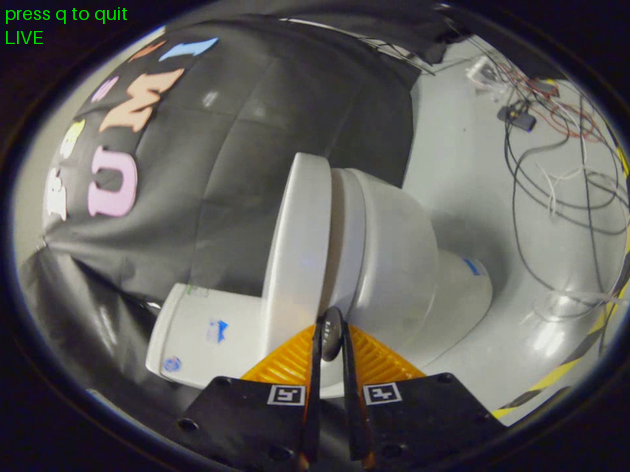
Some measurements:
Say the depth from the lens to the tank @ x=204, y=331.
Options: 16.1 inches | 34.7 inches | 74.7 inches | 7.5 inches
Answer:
16.1 inches
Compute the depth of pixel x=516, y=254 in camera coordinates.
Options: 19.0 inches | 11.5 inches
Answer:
11.5 inches
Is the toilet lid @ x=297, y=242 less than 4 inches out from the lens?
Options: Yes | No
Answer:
No
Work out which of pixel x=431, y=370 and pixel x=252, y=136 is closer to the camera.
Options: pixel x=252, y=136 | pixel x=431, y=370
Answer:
pixel x=431, y=370
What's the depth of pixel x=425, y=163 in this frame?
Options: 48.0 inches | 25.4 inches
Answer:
25.4 inches
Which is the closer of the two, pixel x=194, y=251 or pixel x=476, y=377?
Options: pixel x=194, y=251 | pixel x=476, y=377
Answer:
pixel x=476, y=377
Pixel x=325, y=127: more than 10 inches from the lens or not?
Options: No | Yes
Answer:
Yes
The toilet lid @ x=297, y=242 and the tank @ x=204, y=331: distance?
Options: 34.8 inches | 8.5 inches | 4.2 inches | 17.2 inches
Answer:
17.2 inches
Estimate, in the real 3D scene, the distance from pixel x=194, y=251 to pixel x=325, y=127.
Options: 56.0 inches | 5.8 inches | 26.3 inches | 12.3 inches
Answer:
26.3 inches
